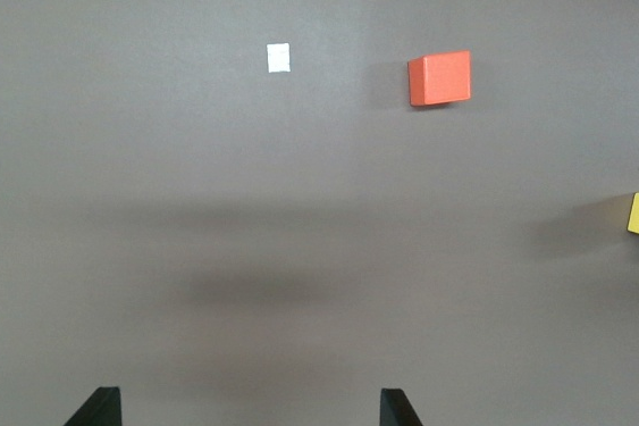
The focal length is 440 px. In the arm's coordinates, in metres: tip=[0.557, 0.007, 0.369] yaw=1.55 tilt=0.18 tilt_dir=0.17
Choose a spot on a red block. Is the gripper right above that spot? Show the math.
Red block: pixel (440, 74)
Where the gripper would land: (259, 200)
Offset right in the picture ≈ 0.195 m
Offset up in the picture ≈ 0.138 m
Picture right, in the arm's axes = (cos(yaw), sin(yaw)) = (cos(1.55), sin(1.55)) = (0.021, 1.000)
Picture up, in the arm's axes = (-sin(yaw), cos(yaw)) = (-1.000, 0.021)
Move = offset right * picture right + offset up * picture up = 0.195 * (0.021, 1.000) + 0.138 * (-1.000, 0.021) = (-0.134, 0.198) m
Goal = tip + move = (0.557, 0.007) + (-0.134, 0.198) = (0.423, 0.205) m
Distance to move = sqrt((-0.134)^2 + 0.198^2) = 0.239 m
Lined up (within 0.02 m)? 0.239 >= 0.02, so no
